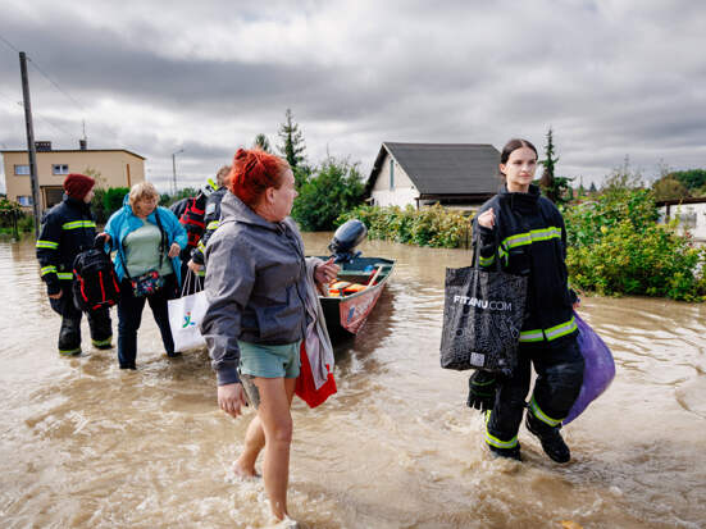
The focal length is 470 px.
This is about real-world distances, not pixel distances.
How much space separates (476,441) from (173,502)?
2.13 meters

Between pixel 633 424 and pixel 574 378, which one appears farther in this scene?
pixel 633 424

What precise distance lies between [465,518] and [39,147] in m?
52.2

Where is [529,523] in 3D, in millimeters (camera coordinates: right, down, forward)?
(985, 1442, 2625)

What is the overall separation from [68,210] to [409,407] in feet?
13.4

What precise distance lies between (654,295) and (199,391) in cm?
822

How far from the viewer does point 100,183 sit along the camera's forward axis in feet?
145

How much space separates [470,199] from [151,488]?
2715 centimetres

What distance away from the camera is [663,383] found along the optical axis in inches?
185

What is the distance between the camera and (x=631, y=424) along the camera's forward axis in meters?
3.83

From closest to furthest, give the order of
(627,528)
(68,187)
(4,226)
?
(627,528) → (68,187) → (4,226)

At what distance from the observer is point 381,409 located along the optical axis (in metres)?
4.28

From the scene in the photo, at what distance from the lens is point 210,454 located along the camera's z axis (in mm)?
3440

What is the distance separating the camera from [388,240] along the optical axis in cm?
2356

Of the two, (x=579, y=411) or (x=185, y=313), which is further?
(x=185, y=313)

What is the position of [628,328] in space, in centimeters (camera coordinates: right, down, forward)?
(393, 91, 672)

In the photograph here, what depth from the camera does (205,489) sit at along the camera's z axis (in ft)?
9.77

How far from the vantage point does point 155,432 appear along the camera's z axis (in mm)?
3786

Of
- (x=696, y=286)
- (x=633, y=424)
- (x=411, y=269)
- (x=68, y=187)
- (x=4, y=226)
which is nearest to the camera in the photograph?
(x=633, y=424)

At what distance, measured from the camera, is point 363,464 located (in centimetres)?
332

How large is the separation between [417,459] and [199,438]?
168 centimetres

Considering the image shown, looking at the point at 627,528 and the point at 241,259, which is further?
the point at 627,528

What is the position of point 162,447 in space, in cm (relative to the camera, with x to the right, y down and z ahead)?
(-143, 137, 354)
